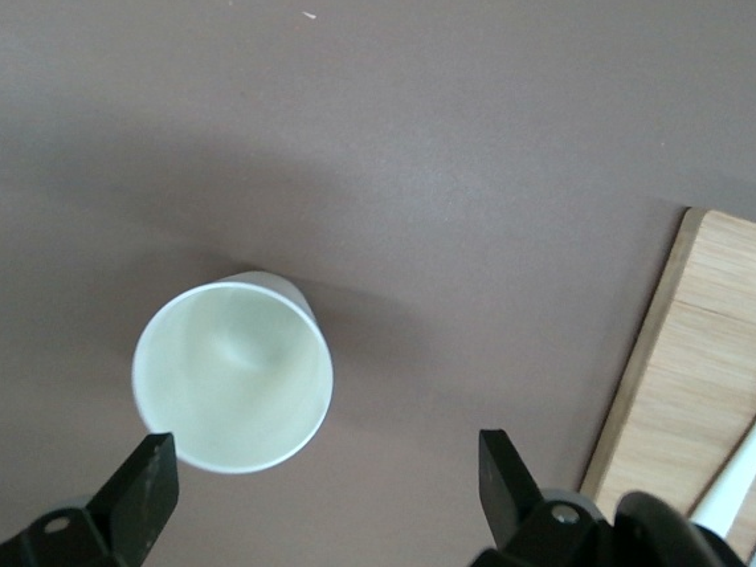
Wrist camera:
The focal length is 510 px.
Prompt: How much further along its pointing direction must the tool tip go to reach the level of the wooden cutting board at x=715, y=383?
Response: 11.3 cm

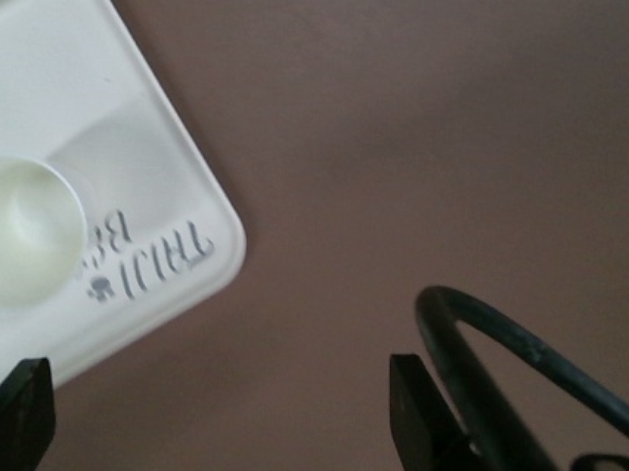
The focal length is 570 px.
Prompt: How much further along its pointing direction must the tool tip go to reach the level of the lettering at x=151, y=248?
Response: 19.2 cm

